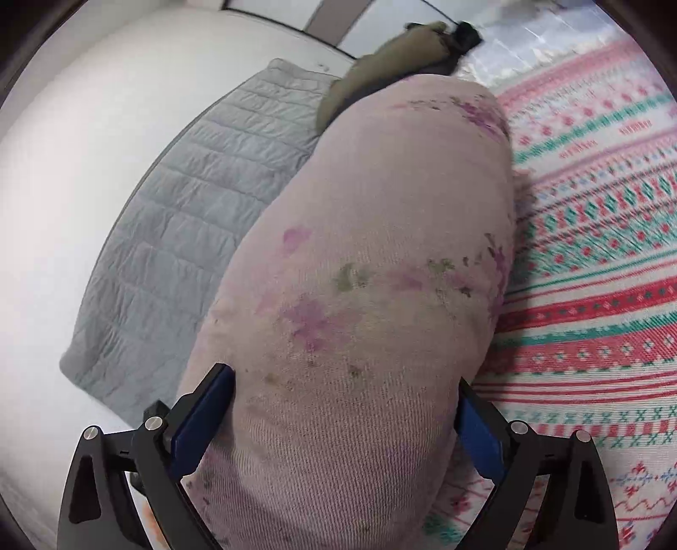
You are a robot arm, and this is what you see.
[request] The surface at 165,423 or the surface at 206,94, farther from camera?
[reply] the surface at 206,94
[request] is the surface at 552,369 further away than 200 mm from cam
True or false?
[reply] false
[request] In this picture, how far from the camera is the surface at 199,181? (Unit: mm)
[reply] 697 mm
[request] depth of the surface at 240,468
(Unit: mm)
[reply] 79 mm
